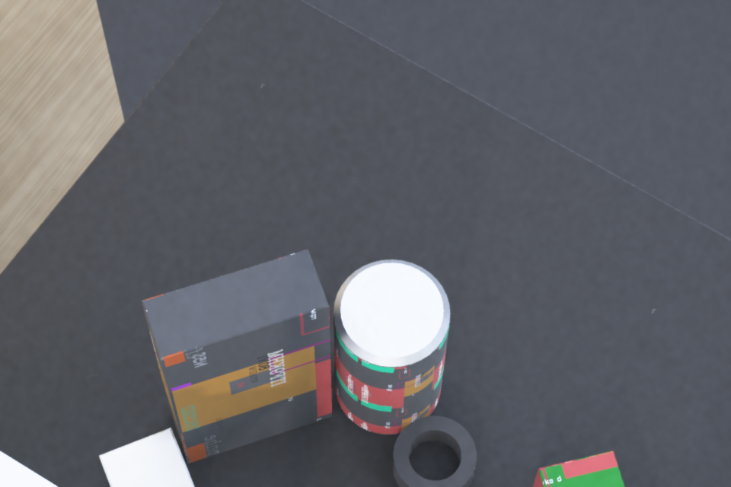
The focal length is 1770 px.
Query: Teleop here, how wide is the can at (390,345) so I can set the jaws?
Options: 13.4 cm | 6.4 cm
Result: 6.4 cm
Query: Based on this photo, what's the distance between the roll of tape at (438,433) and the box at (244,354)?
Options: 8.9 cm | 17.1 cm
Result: 17.1 cm
